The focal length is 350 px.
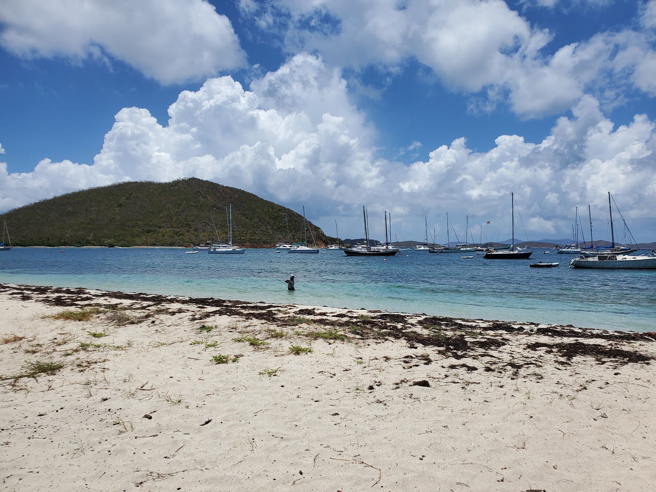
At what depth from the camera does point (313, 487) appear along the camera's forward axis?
346 centimetres

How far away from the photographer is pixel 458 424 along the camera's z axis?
183 inches

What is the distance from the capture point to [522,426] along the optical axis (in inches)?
181

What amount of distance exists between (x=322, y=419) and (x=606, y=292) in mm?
25946

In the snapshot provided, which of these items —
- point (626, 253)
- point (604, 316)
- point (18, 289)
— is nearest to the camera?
point (604, 316)

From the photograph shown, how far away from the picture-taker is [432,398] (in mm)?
5477

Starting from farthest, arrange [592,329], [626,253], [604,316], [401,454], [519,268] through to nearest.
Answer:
[626,253], [519,268], [604,316], [592,329], [401,454]

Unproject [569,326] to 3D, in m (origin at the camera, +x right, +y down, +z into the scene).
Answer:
(7.91, 2.66, 11.34)

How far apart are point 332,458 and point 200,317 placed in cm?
915

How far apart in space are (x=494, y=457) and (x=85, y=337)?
371 inches

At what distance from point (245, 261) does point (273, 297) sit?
40728 mm

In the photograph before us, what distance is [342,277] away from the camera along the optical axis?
109 feet

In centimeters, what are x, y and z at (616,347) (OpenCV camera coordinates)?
(708, 250, 850)

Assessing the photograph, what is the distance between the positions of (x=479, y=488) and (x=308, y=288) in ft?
69.1

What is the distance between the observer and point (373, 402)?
533cm

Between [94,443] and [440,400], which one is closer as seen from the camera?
[94,443]

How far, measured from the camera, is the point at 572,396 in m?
5.52

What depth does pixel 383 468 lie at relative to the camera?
3.75m

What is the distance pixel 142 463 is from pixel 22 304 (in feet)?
48.6

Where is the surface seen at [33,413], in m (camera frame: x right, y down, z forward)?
(-4.07, 2.32, 4.77)

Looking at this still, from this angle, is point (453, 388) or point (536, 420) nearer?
point (536, 420)

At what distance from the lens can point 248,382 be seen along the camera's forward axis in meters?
6.06

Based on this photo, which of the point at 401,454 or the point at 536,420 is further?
the point at 536,420
